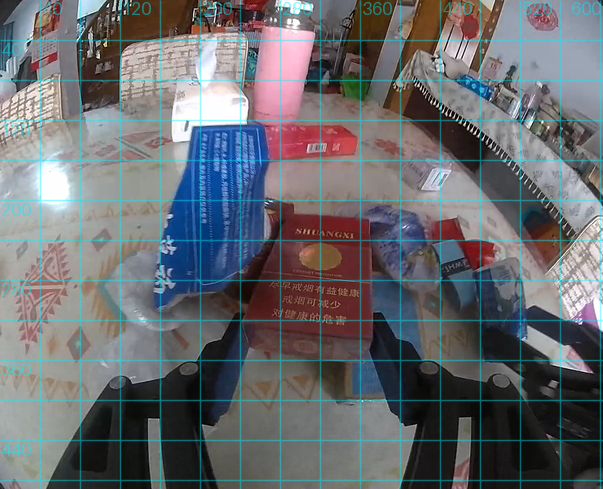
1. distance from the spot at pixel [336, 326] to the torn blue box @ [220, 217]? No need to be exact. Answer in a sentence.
As the crow flies, the spot at pixel [336, 326] to the torn blue box @ [220, 217] is 7 cm.
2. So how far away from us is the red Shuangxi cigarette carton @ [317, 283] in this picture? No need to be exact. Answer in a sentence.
The red Shuangxi cigarette carton @ [317, 283] has a depth from the camera of 12 cm.
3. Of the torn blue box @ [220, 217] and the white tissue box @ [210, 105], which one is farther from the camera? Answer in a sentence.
Between the white tissue box @ [210, 105] and the torn blue box @ [220, 217], the one lying at greater depth is the white tissue box.
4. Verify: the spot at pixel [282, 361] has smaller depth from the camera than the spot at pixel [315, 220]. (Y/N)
Y.
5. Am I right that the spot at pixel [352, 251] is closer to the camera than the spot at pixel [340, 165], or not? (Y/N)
Y.
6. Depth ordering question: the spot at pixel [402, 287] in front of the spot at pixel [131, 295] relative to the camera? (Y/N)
N.
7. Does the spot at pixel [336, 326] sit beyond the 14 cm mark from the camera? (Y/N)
N.
